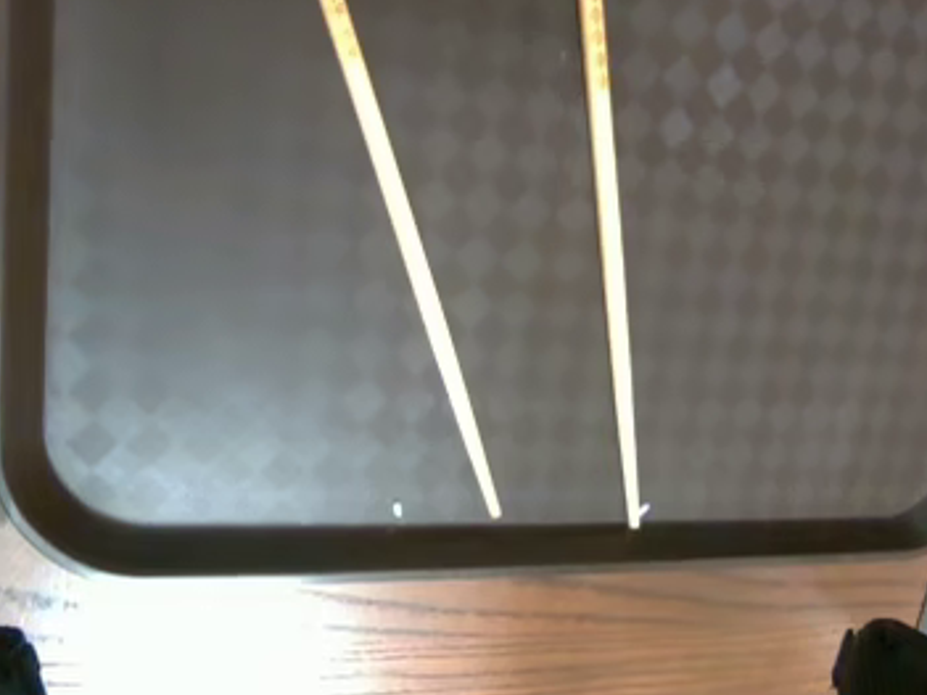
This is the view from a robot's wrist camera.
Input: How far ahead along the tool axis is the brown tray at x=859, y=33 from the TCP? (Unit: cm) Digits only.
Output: 28.1
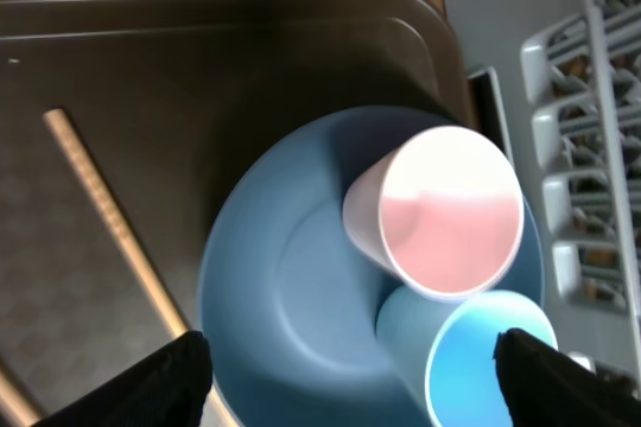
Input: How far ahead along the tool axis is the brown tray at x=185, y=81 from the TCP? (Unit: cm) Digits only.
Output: 15.4
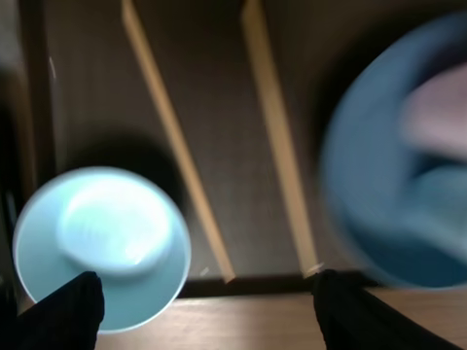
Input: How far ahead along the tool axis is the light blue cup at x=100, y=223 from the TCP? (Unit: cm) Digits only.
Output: 14.4
